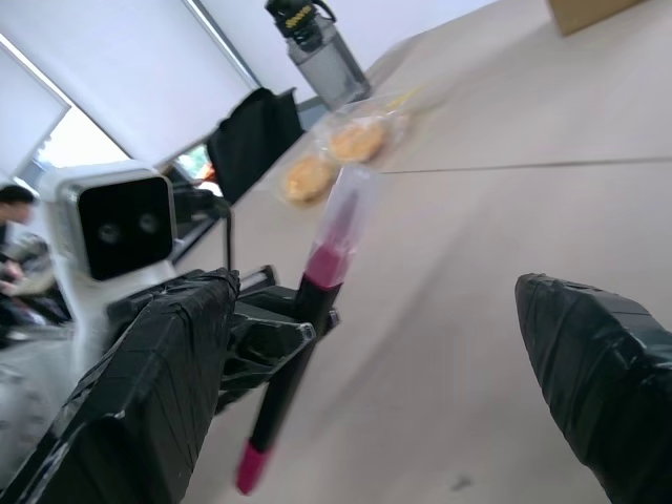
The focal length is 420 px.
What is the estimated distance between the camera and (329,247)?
127mm

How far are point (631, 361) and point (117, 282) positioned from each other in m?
0.180

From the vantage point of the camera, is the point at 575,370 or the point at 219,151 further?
the point at 219,151

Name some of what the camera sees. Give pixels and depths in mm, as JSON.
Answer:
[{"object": "pen", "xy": [317, 275], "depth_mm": 131}]

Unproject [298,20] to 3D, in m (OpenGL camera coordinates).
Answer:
(-0.049, 0.355, -0.631)

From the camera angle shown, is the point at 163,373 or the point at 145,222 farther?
the point at 145,222

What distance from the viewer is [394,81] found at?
632mm

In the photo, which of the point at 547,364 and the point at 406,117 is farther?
the point at 406,117

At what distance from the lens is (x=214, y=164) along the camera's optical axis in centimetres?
89.3

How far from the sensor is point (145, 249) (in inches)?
7.26

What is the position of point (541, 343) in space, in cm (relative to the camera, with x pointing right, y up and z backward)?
(4.4, -1.9, -8.7)

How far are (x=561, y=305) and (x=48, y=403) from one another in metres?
0.228

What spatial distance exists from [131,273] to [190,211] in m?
0.040

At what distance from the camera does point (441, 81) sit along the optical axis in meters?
0.499

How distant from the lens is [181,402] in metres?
0.068

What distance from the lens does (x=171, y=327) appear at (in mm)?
69

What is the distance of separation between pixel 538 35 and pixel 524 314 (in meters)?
0.452

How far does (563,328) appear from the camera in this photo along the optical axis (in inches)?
3.09
